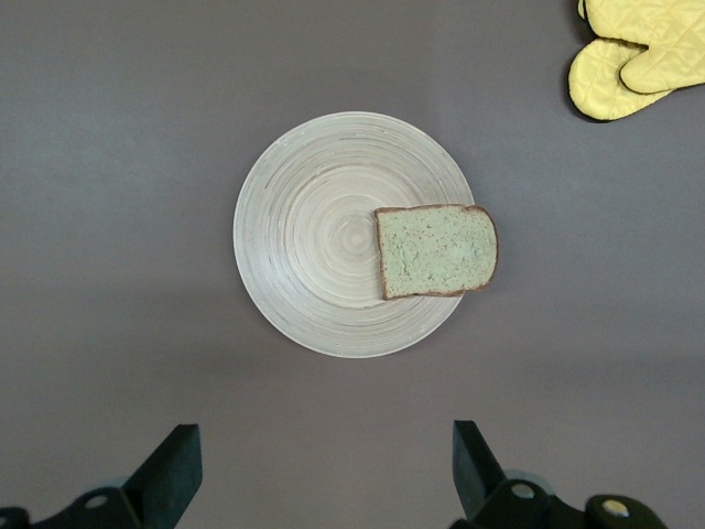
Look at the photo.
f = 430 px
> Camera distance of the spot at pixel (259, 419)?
582 millimetres.
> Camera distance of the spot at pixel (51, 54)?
529 millimetres.
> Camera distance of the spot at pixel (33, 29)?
525 millimetres.
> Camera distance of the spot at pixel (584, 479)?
590 millimetres.
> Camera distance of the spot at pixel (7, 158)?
542 millimetres.
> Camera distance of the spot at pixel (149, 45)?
527 millimetres.
